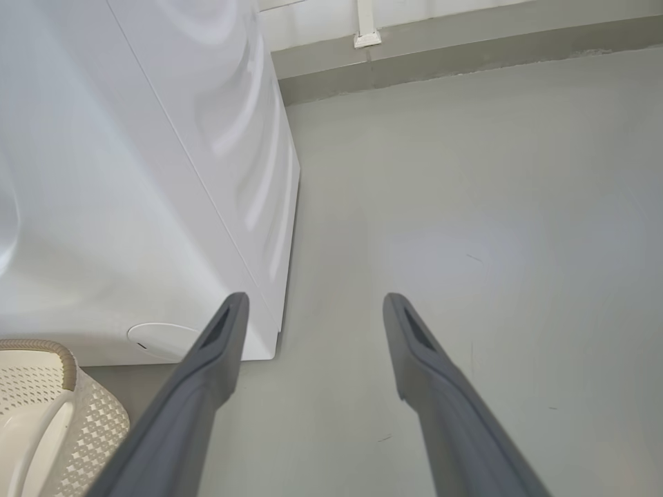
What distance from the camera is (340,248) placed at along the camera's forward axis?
556 millimetres

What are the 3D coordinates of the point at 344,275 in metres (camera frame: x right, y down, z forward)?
(0.021, 0.042, 0.514)

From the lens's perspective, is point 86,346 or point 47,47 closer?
point 47,47

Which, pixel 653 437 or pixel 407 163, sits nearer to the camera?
pixel 653 437

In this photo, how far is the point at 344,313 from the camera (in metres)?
0.466

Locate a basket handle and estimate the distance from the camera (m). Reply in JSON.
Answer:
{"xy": [48, 431], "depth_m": 0.277}

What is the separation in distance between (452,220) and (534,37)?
58.6 centimetres

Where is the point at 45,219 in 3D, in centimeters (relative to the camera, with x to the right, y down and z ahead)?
(-21.1, -2.2, 23.0)

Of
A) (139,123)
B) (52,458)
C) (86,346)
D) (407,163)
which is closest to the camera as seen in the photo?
(139,123)

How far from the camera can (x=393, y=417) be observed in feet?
1.195

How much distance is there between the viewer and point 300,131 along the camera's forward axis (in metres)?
0.835

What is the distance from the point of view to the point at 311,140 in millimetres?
802

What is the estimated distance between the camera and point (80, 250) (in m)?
0.256

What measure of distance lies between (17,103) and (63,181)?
5.3cm

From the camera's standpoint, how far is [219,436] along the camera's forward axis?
0.378m

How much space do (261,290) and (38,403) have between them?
14.78 inches

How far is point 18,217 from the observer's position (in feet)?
0.753

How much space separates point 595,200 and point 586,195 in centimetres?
1.4
